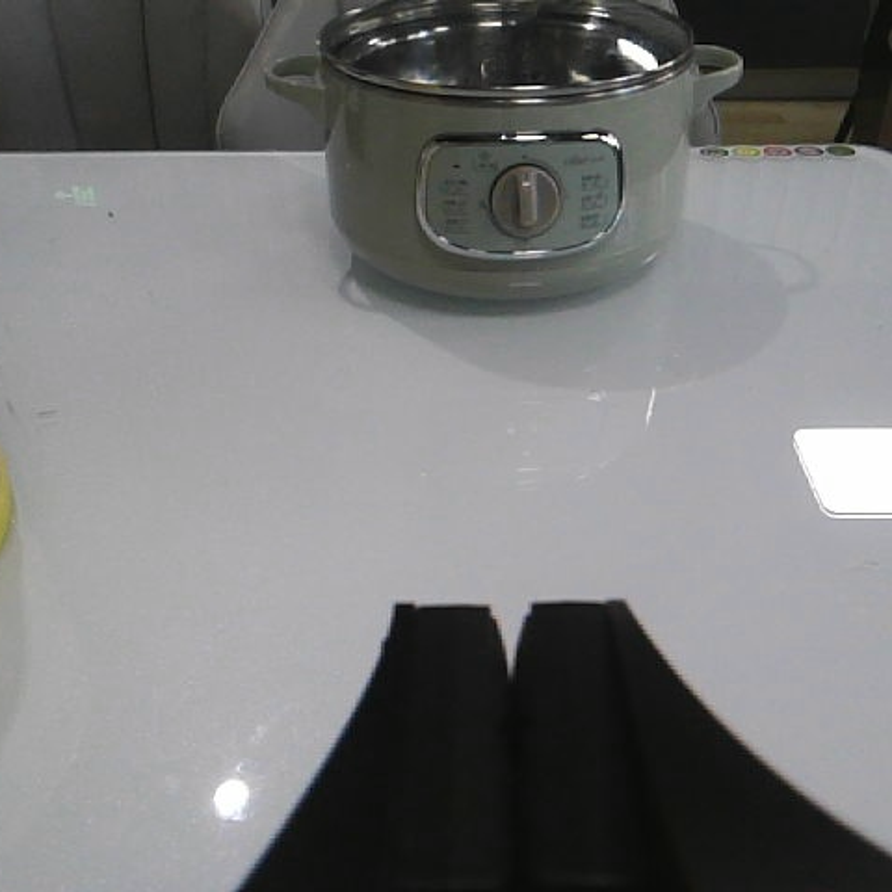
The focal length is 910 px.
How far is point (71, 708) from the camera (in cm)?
35.3
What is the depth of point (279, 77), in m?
0.59
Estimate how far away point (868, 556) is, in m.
0.41
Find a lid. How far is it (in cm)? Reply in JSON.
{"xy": [517, 51], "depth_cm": 65.1}
